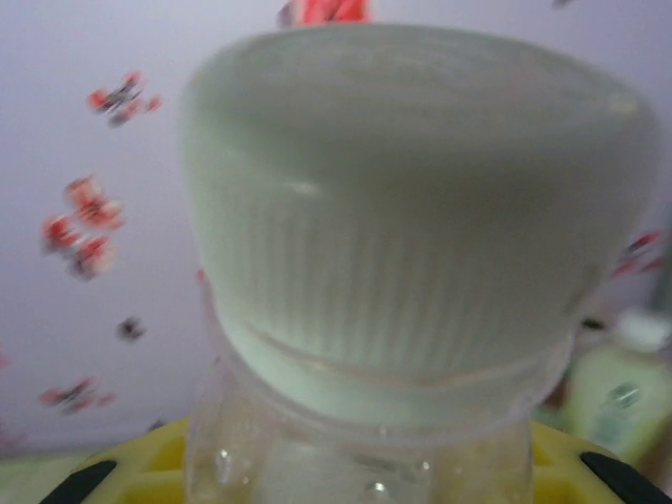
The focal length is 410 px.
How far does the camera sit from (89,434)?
0.730m

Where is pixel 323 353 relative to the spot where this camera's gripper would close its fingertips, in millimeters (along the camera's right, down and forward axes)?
(-8, 7, 85)

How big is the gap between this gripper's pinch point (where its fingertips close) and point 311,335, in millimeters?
85

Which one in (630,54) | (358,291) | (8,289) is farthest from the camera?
(8,289)

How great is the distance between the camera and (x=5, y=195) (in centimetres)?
47.8

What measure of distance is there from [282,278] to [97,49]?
1.187ft

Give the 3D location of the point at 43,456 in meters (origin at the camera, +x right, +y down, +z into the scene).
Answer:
(-0.519, 0.357, 0.710)

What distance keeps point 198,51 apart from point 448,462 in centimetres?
42.4

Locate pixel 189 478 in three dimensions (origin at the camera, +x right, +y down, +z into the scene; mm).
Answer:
(-22, 34, 61)

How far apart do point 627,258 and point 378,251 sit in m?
0.484

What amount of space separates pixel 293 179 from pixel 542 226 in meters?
0.149

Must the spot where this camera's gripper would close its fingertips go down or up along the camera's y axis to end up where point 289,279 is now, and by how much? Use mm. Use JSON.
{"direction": "up", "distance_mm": 25}

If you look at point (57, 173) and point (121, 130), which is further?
point (57, 173)

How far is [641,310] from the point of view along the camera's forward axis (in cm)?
55.5

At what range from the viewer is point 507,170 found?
21.5 centimetres

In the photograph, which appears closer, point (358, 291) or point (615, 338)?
point (358, 291)

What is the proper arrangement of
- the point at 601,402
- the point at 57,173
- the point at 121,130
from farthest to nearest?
the point at 57,173
the point at 121,130
the point at 601,402

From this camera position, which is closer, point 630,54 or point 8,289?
point 630,54

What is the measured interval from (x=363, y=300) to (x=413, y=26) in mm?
306

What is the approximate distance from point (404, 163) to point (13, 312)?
2.111 ft

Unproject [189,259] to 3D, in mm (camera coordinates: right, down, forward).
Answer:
(-192, 9, 524)

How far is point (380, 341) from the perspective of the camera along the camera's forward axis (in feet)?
0.598

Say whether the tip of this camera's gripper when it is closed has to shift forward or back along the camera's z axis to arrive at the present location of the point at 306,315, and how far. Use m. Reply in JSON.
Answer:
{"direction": "forward", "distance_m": 0.083}

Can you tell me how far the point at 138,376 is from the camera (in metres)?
0.650

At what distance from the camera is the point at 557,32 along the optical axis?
0.372m

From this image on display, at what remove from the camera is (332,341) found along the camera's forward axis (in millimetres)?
177

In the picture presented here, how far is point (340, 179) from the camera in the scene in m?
0.183
